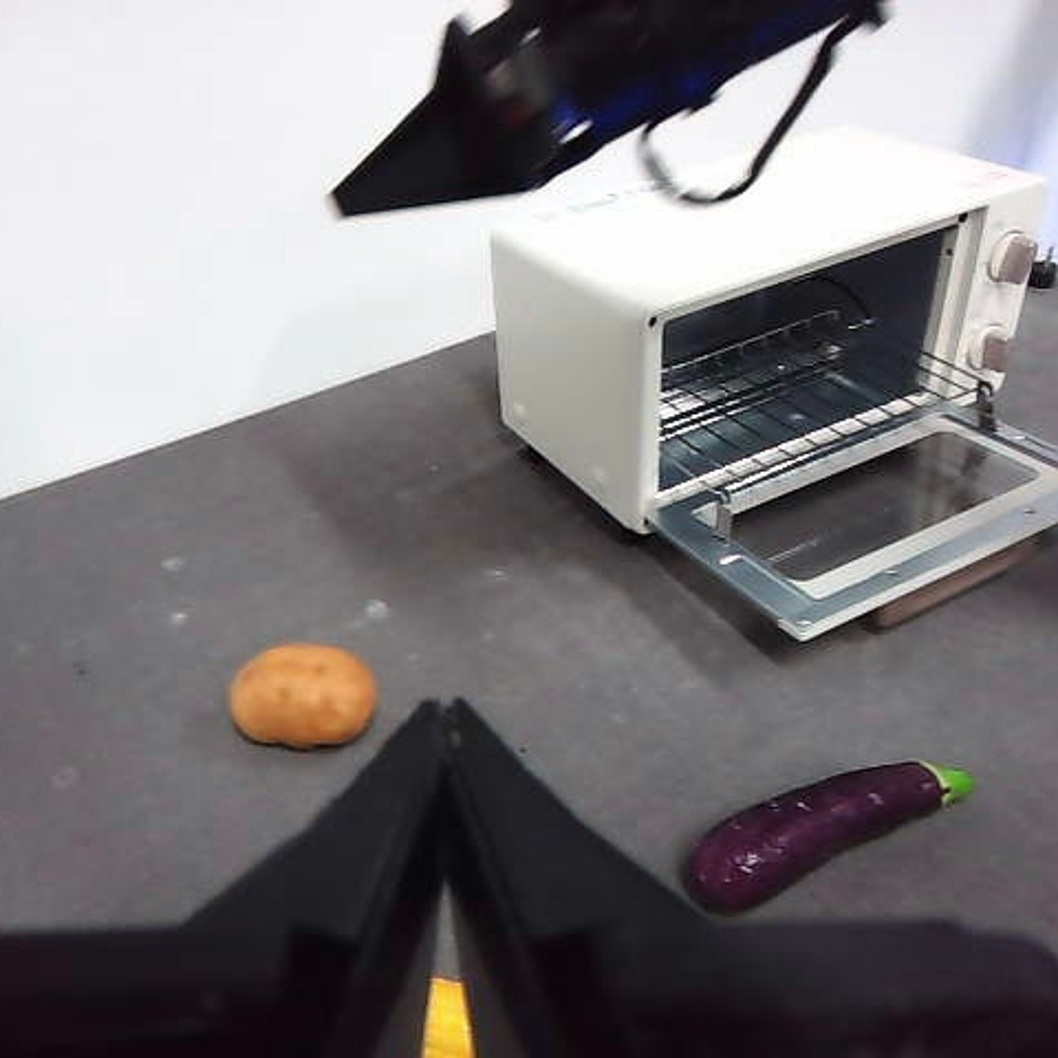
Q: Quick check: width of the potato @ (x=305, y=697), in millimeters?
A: Approximately 66 mm
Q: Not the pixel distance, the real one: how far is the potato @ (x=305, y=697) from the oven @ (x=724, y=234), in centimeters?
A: Approximately 42.3 cm
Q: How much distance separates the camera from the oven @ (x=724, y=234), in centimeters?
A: Approximately 69.4 cm
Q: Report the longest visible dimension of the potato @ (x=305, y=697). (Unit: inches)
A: Approximately 3.7 in
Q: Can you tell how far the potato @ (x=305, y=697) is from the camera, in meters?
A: Approximately 0.598 m
